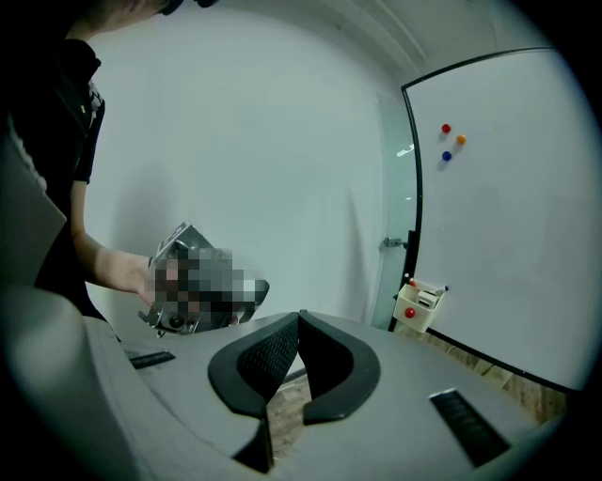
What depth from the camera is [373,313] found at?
1.221m

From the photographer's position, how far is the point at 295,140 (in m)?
0.626

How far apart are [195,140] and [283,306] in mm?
875

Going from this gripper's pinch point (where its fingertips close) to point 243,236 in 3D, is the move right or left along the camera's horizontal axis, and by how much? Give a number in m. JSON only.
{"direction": "left", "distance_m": 0.238}

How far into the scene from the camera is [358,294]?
1.033 m

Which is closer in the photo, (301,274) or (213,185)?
(213,185)

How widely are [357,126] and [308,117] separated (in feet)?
1.428

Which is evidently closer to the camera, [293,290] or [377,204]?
[293,290]

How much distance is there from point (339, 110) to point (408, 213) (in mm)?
994

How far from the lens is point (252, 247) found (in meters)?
0.601

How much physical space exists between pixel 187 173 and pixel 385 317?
1786mm

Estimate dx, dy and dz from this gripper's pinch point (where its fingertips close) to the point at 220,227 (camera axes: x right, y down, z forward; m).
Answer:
(-0.318, -0.098, 0.422)

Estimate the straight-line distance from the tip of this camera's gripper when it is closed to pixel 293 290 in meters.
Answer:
0.658

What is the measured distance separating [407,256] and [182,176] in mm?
874

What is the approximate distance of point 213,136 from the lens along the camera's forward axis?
455mm

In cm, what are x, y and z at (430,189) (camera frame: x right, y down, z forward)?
(40.2, -15.5, 34.0)

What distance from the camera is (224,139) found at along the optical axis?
18.83 inches

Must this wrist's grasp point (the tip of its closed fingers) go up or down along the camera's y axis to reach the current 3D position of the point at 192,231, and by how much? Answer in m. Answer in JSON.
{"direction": "up", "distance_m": 0.063}

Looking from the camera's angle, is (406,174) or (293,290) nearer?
(293,290)

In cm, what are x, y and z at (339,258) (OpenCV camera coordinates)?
(23.5, 12.3, 86.1)

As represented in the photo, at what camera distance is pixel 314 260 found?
76.9 cm

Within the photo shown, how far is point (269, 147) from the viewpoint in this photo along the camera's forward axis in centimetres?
57.4

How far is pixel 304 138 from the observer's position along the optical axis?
64.6 centimetres

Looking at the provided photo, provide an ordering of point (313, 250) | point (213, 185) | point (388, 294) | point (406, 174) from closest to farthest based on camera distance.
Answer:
point (213, 185) < point (313, 250) < point (406, 174) < point (388, 294)

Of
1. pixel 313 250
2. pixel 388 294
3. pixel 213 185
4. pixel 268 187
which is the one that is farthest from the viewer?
pixel 388 294

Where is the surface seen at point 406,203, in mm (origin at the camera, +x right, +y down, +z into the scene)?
(919, -311, 1056)

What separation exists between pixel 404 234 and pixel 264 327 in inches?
52.86
